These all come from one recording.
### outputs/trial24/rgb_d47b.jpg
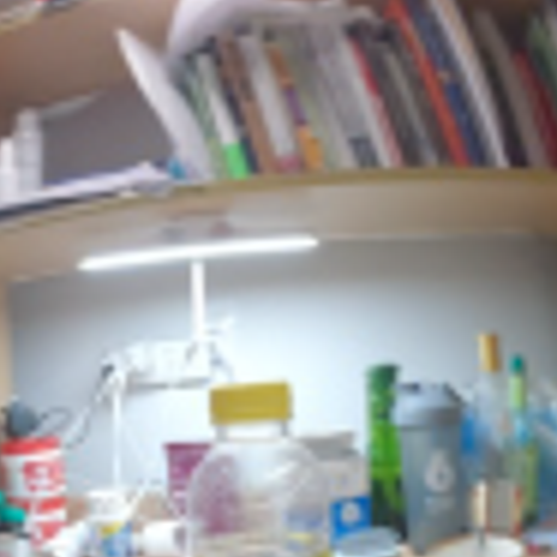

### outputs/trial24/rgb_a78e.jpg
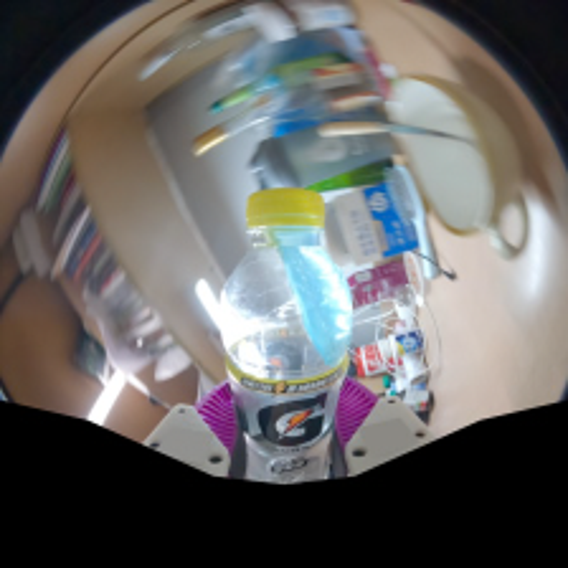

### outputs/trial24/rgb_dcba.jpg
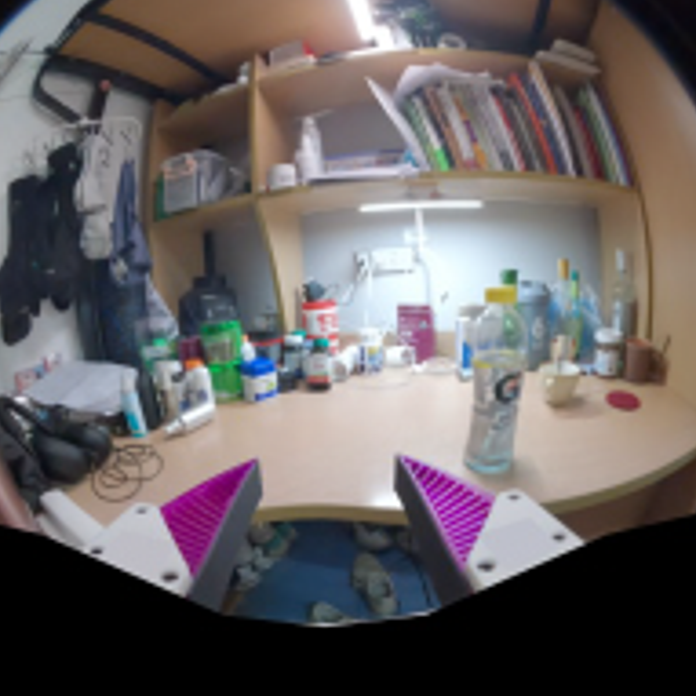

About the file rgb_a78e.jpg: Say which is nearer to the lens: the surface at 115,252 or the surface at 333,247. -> the surface at 115,252
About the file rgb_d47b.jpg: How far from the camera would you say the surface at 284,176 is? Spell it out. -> sixty-one centimetres
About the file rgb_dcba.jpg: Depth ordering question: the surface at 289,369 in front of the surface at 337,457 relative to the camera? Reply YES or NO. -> NO
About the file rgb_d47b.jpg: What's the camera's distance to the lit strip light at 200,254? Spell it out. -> sixty-eight centimetres
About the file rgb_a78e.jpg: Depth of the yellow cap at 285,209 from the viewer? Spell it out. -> eight centimetres
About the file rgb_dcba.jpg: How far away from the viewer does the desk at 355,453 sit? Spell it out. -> forty-five centimetres
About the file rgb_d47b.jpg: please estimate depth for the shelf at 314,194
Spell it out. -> sixty-three centimetres
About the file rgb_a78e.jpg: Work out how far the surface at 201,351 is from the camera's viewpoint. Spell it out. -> forty-two centimetres
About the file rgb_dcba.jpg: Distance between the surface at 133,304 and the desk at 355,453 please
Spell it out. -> sixty-four centimetres
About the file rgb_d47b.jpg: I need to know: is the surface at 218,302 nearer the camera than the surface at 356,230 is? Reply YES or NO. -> NO
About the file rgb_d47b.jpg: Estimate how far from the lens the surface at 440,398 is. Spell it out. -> sixty-three centimetres
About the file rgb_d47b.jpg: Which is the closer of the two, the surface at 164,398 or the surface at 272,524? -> the surface at 272,524
